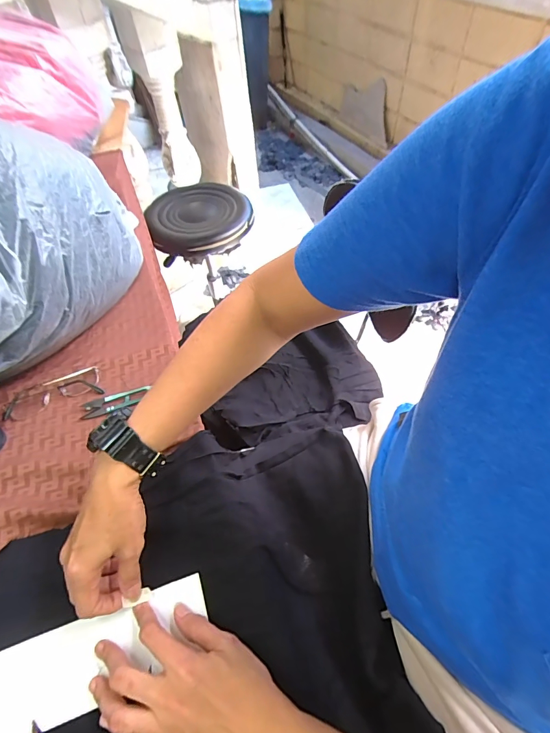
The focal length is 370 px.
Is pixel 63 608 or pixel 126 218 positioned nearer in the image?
pixel 63 608

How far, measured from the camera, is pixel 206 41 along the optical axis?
3.934ft

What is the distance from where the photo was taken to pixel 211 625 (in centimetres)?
34.1

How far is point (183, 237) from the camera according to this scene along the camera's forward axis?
99.1cm

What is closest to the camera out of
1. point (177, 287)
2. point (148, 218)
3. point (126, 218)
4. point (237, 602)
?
point (237, 602)

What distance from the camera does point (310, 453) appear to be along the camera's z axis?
540 mm

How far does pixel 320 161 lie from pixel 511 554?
2.29 meters

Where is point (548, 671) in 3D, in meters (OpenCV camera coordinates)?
(0.158, 0.176, 0.215)

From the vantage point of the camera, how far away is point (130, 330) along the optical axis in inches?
23.35

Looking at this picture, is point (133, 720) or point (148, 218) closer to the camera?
point (133, 720)

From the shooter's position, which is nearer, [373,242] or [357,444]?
[373,242]

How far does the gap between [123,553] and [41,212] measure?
0.41 m

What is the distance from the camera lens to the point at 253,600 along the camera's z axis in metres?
0.37

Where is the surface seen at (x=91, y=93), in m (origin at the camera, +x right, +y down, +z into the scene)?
(-0.401, -0.597, 0.813)

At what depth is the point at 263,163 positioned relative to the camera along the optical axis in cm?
213.6

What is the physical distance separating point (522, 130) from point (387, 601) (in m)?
0.45

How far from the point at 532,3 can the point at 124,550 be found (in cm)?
187.1

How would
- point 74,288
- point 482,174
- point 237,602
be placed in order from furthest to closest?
point 74,288 > point 237,602 > point 482,174

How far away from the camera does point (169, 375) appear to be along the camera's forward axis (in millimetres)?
351

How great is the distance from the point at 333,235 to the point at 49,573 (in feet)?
1.43

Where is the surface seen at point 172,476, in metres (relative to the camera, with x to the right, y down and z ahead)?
(-0.119, 0.129, 0.435)

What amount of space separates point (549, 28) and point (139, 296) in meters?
1.62

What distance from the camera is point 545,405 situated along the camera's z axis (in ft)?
0.68
